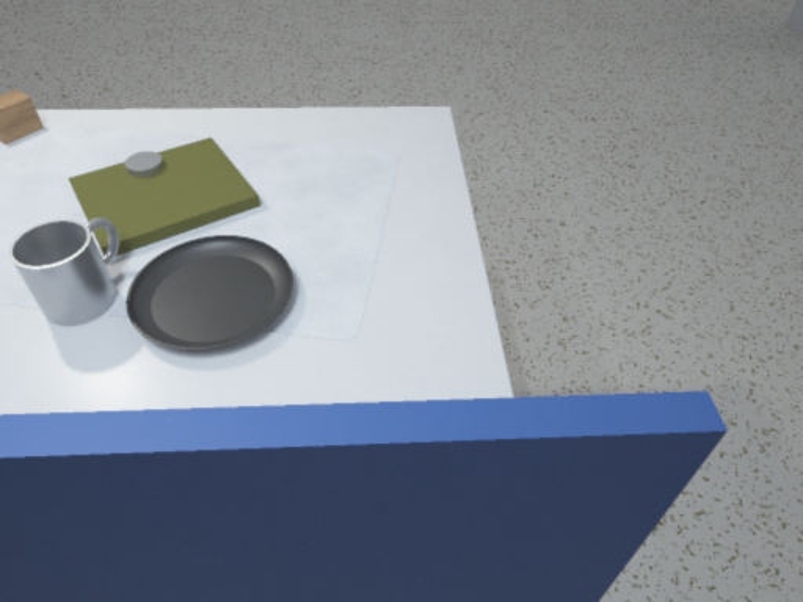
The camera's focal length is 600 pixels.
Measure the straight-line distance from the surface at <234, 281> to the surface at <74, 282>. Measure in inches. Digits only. 6.2
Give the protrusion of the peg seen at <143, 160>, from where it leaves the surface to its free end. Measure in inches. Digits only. 0.4
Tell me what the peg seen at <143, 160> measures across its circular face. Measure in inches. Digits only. 1.8
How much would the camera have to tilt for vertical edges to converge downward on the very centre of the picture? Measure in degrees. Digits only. 44
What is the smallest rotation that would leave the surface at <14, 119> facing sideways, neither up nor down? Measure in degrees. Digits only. 0
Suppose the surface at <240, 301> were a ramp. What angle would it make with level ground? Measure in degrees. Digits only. 0
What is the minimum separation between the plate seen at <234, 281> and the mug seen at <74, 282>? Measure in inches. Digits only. 0.7
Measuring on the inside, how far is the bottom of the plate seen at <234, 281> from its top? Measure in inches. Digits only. 0.5
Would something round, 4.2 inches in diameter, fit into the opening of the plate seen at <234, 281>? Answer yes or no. yes
